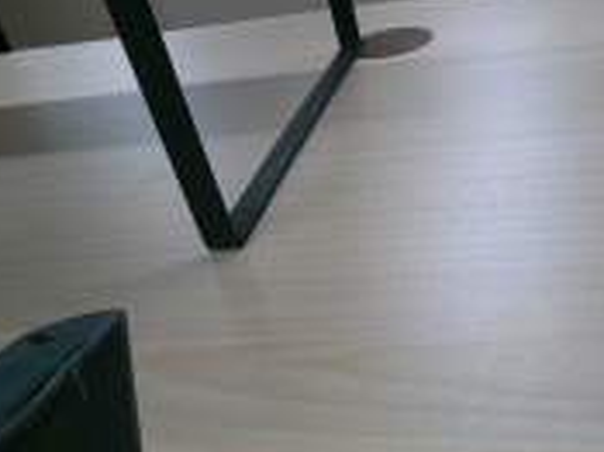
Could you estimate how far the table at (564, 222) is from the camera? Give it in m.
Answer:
about 0.200 metres
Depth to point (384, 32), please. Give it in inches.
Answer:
about 15.0 inches
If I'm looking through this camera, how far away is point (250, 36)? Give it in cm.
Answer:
about 41.5 centimetres
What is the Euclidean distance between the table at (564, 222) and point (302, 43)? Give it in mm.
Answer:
about 221 millimetres
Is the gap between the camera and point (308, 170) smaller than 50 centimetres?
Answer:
yes
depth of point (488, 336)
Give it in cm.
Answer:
about 16.7 centimetres
